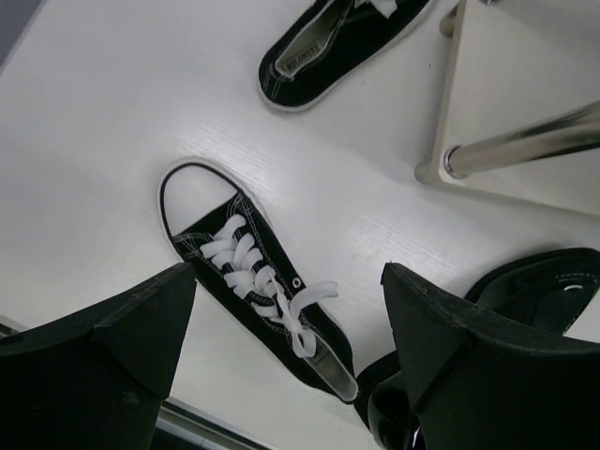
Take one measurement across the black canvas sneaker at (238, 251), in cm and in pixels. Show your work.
Physical size: about 25.0 cm
Edge pixels: (166, 174), (352, 374)
Size in the image = sqrt((352 - 166)^2 + (374 - 174)^2) = 273 px
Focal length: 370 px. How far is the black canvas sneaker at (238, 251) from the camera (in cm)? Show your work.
Distance from the camera = focal length * physical size / size in the image = 370 * 25.0 / 273 = 33.9 cm
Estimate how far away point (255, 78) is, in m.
0.36
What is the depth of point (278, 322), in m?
0.29
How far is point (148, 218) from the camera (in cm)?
34.8
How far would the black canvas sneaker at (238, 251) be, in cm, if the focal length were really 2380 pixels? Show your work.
Distance from the camera = focal length * physical size / size in the image = 2380 * 25.0 / 273 = 217.9 cm
